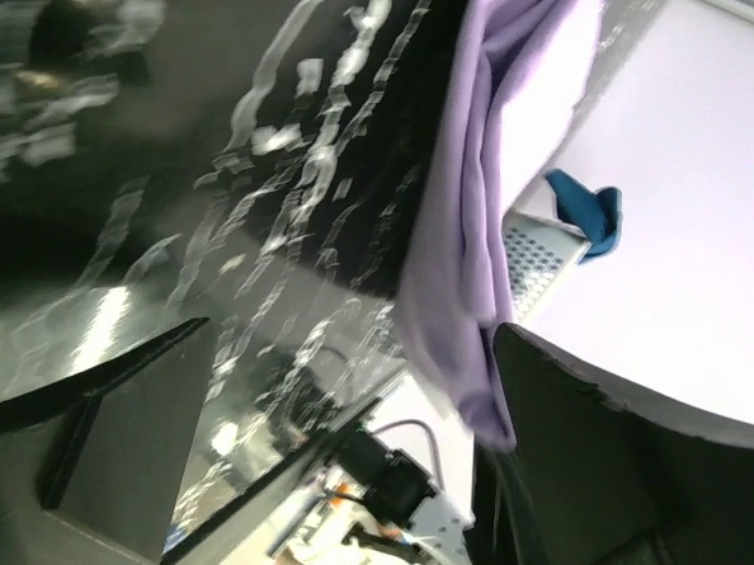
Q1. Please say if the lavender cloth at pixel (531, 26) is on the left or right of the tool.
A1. I'd say right.

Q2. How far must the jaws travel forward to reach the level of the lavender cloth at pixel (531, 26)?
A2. Around 9.7 centimeters forward.

